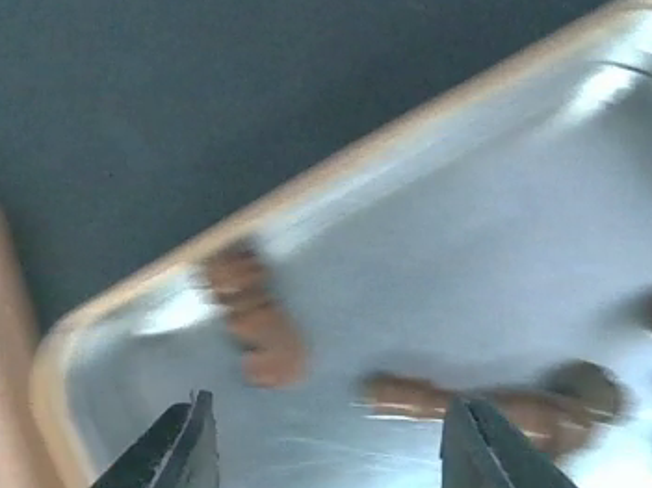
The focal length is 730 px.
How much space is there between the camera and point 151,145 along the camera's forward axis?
0.228 metres

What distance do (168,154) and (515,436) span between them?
0.558 feet

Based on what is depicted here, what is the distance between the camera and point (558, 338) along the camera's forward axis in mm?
208

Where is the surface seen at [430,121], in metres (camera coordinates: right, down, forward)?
(0.024, -0.028, 0.167)

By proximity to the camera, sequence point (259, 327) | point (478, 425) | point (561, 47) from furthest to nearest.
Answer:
1. point (259, 327)
2. point (561, 47)
3. point (478, 425)

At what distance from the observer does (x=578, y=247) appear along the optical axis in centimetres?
21.0

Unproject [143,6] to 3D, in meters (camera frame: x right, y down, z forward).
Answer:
(-0.060, -0.078, 0.233)

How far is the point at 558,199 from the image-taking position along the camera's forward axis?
211 millimetres

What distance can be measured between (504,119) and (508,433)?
148 mm

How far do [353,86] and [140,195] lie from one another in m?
0.075

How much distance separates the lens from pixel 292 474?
0.697 feet

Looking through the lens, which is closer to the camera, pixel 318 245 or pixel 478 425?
pixel 478 425

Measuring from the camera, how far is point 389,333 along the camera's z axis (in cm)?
21.3

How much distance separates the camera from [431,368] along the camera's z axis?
0.211m

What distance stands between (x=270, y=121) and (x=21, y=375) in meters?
0.105

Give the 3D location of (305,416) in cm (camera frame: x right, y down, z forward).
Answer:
(-0.6, 4.9, 21.3)

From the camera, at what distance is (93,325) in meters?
0.170

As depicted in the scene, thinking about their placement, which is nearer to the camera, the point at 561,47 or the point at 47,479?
the point at 561,47

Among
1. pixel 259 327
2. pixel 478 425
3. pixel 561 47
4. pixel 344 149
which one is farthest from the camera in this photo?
pixel 344 149

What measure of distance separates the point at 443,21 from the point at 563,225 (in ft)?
0.238

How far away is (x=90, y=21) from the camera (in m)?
0.234

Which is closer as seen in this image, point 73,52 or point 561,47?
point 561,47

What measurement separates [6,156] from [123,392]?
0.086 meters
